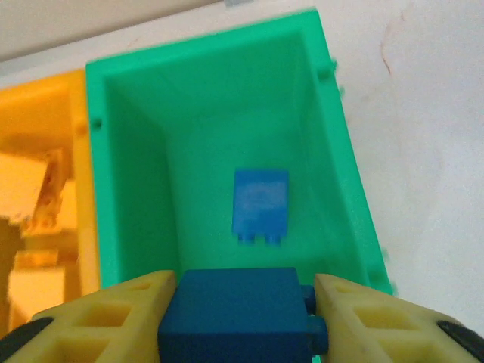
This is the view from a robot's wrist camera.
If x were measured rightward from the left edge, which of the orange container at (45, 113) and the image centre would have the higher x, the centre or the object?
the centre
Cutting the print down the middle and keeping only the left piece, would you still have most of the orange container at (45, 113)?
yes
